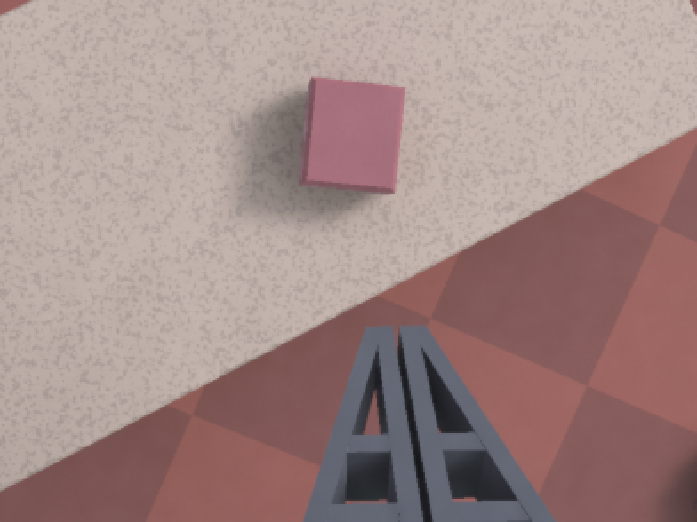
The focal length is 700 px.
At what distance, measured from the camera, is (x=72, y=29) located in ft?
0.503

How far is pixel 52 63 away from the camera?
0.153m

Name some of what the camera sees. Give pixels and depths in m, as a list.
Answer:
- box (171, 109): 0.158 m
- block (351, 135): 0.150 m

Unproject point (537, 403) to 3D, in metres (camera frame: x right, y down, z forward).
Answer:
(0.055, 0.042, 0.207)

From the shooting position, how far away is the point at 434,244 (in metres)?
0.168

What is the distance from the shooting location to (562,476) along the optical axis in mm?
209

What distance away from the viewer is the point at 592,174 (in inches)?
6.76

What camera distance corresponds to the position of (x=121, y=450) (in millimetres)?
192

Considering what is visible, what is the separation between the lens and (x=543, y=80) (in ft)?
0.552

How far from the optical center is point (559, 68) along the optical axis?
0.169m
